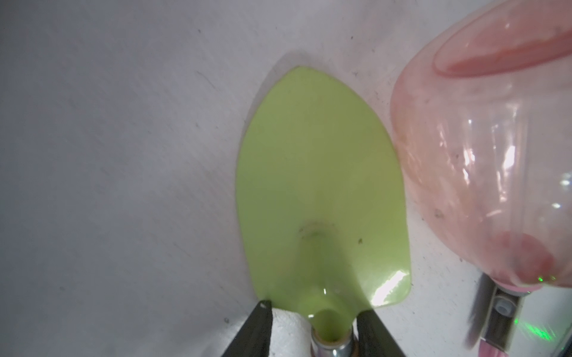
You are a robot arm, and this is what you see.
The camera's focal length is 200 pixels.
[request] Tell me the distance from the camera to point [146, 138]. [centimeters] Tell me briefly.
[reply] Around 7.7 cm.
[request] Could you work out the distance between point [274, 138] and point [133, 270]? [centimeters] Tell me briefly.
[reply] ~7.7 cm
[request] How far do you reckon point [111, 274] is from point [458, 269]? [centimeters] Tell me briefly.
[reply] Best guess: 18.8 cm.
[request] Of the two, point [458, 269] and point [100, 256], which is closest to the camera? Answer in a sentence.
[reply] It looks like point [100, 256] is nearer.
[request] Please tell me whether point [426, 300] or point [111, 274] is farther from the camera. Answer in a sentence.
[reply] Point [426, 300] is farther.
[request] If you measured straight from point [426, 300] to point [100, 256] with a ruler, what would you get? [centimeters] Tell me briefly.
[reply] Just about 17.1 cm.
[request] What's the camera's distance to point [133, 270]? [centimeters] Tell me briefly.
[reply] Roughly 8.1 cm from the viewpoint.
